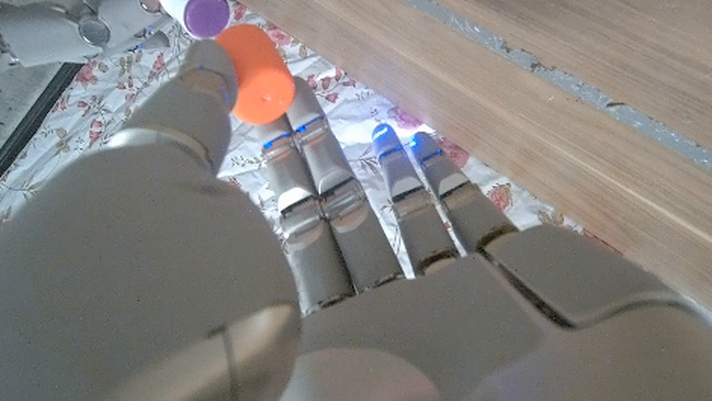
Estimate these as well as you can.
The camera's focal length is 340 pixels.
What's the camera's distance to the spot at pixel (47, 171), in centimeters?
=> Seen from the camera, the spot at pixel (47, 171) lies at a depth of 73.6 centimeters.
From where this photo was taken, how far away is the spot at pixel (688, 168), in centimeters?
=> The camera is separated from the spot at pixel (688, 168) by 22.2 centimeters.
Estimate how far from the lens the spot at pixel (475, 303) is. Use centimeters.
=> The spot at pixel (475, 303) appears at a camera distance of 6.3 centimeters.
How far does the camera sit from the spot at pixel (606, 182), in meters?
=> The spot at pixel (606, 182) sits 0.308 meters from the camera.
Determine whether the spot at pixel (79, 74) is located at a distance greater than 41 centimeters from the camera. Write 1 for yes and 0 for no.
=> 1
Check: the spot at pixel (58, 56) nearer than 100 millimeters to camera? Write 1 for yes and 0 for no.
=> 0
